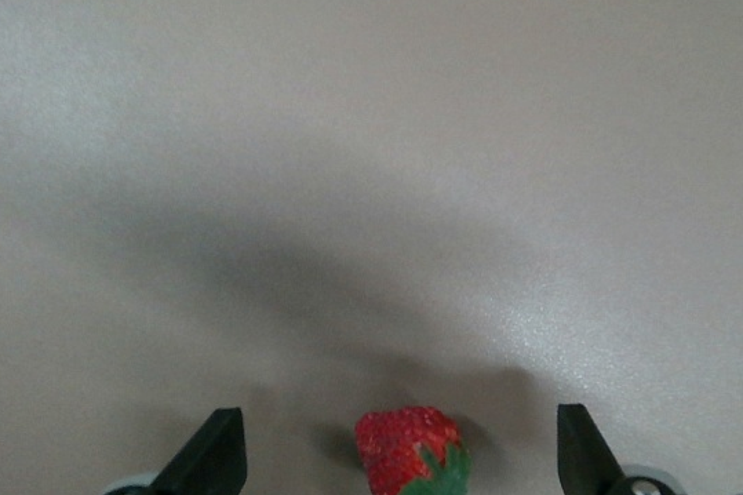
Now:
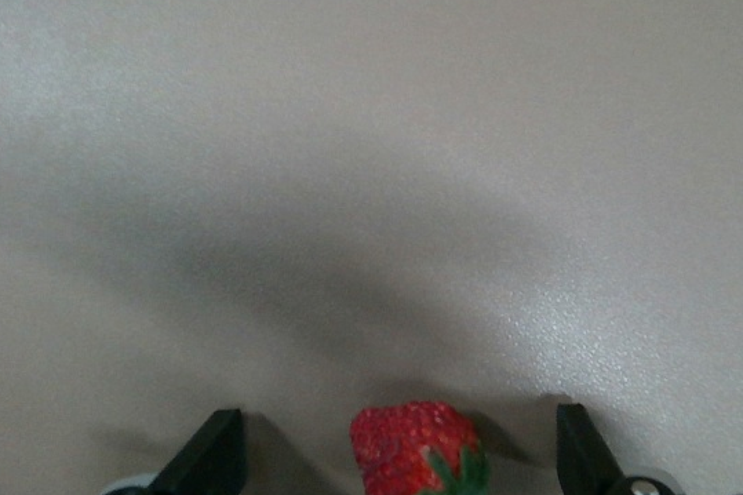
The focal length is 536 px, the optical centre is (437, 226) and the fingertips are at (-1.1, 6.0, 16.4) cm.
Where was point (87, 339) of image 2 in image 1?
[113, 328]
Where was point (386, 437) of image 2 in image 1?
[385, 436]
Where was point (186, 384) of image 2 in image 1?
[203, 367]
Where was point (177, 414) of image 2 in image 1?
[195, 393]
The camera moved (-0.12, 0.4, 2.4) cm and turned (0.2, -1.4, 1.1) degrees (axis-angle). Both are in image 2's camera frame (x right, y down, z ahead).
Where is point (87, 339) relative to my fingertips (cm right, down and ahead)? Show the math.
Match in image 1: (113, 328)
Lens distortion: small
Without the rotation = (113, 328) rotated by (-0.2, 1.4, -1.1) degrees = (132, 334)
Parallax in x = 132 - 87 = 45 px
Pixels from centre = 132 - 437 = -305 px
Depth = (focal length * move right - pixels from centre * move ahead) / parallax = (536 * (-0.12) - (-305) * 2.4) / 45 = (-64.32 - (-732)) / 45 = 667.68 / 45 = 14.8 cm
Right of the camera ≈ -9.8 cm
Down from the camera ≈ 3.2 cm
From the fingertips = (right, down, depth) - fingertips = (-9.8, 3.2, 14.8) - (-1.1, 6.0, 16.4) = (-8.7, -2.8, -1.6) cm
Between the fingers? no
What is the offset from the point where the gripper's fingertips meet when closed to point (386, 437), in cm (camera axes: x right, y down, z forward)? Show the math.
Match in image 1: (385, 436)
Lens distortion: too large to triangulate
Estimated depth ≈ 12.7 cm
Right of the camera = (x - centre x) * depth / focal length = (386 - 437) * 12.7 / 536 = -1.2 cm
Down from the camera = (y - centre y) * depth / focal length = (437 - 226) * 12.7 / 536 = 5.0 cm
From the fingertips = (right, down, depth) - fingertips = (-1.2, 5.0, 12.7) - (-1.1, 6.0, 16.4) = (-0.1, -1.0, -3.7) cm
Between the fingers? maybe
